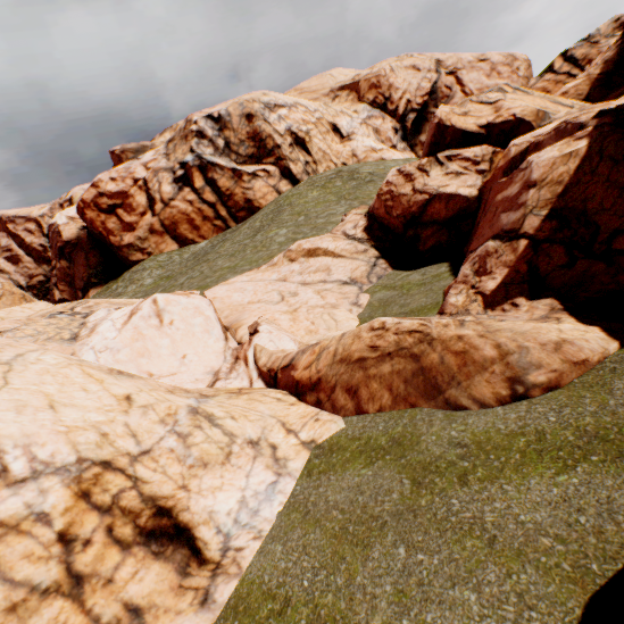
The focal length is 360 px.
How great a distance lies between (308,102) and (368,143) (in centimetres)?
989

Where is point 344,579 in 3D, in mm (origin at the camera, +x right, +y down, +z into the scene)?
(439, 3550, 4824)

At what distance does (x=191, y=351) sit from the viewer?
11307mm

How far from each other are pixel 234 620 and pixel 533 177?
1182cm

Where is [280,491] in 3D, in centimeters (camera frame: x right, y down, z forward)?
(-60, 337, 683)

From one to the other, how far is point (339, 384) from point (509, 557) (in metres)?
4.89

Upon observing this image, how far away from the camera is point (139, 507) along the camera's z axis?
19.3 feet

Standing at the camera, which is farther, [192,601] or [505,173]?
[505,173]

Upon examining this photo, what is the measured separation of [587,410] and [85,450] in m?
7.51

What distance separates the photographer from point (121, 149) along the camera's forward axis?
199 ft

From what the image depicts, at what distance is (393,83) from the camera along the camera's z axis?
177 ft

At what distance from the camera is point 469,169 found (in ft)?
52.4

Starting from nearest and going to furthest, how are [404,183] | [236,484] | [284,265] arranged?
1. [236,484]
2. [404,183]
3. [284,265]

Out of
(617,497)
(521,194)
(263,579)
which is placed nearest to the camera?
(617,497)

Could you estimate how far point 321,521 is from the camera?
587 centimetres

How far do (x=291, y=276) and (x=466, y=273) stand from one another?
8.82 metres

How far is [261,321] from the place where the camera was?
41.4ft

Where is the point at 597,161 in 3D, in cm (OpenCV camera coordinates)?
(714, -376, 898)

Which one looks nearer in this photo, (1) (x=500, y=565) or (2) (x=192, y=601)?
(1) (x=500, y=565)

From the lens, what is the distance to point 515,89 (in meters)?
20.1

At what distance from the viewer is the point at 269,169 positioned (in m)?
42.4

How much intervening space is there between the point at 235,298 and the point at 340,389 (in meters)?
8.34

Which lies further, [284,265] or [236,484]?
[284,265]
